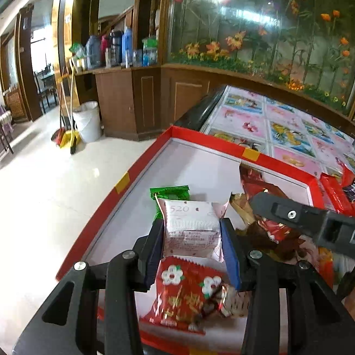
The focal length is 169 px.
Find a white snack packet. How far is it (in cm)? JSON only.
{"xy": [190, 229], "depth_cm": 10.0}
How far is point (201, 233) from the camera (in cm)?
10.1
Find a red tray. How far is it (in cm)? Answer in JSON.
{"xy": [123, 180], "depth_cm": 17.5}
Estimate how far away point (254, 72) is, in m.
1.093
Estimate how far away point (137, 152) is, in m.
1.465
